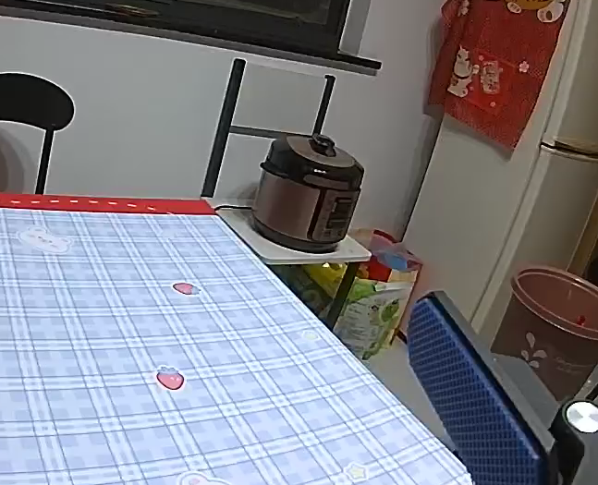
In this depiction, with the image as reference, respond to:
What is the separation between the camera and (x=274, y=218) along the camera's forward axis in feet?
5.018

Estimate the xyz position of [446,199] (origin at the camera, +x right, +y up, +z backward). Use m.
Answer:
(0.525, 0.137, -1.965)

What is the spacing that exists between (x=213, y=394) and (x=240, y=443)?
0.203 ft

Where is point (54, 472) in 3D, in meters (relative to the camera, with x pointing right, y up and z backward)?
(-0.157, -0.167, -0.347)

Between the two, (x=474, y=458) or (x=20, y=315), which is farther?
(x=20, y=315)

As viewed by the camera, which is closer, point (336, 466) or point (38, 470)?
point (38, 470)

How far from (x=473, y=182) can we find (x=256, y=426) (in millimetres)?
1562

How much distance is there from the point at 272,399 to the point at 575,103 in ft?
4.867

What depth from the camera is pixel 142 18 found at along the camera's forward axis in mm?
1355

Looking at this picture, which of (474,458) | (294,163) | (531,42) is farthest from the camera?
(531,42)

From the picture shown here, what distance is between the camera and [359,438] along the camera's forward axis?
47.8cm

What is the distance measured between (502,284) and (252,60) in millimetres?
1059

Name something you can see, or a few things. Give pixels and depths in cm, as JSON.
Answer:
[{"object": "fridge", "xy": [548, 151], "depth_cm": 160.7}, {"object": "rice cooker", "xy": [312, 206], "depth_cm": 148.6}, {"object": "brown bin", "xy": [562, 326], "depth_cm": 90.2}]

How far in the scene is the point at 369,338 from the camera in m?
2.009

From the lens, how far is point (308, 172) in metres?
1.452

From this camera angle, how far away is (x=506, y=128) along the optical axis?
1713 mm

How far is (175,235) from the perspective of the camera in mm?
737

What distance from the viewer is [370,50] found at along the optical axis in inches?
72.72
